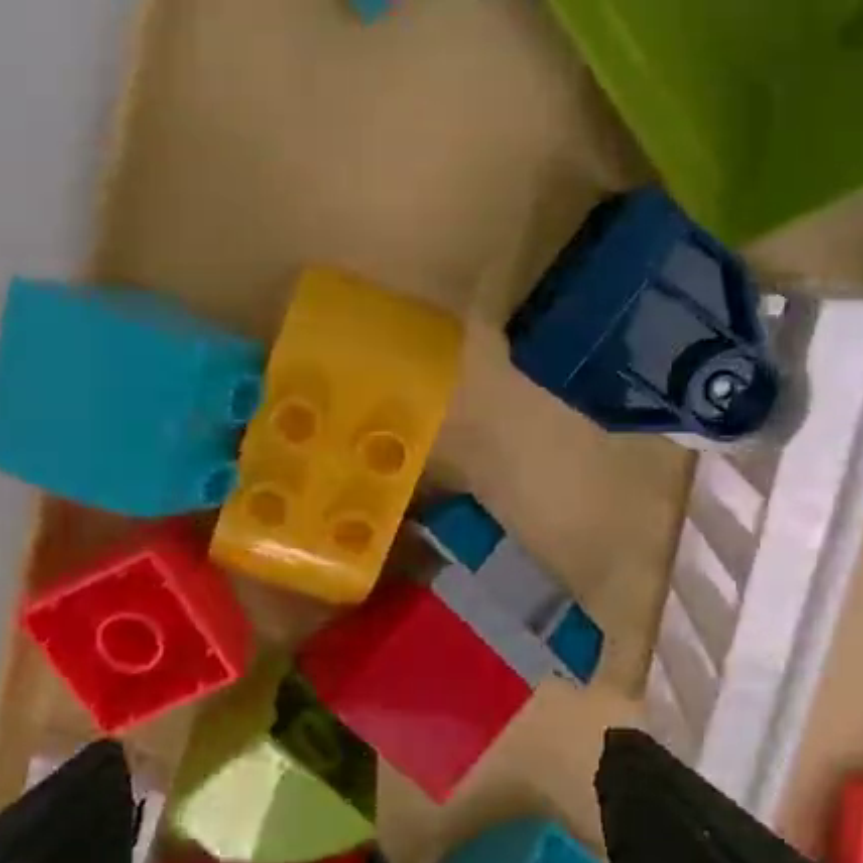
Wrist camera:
lens-to-yellow block at [363, 361] distance (cm) = 14
the yellow block at [363, 361] end-to-end length (cm) = 6
the yellow block at [363, 361] width estimate (cm) = 3
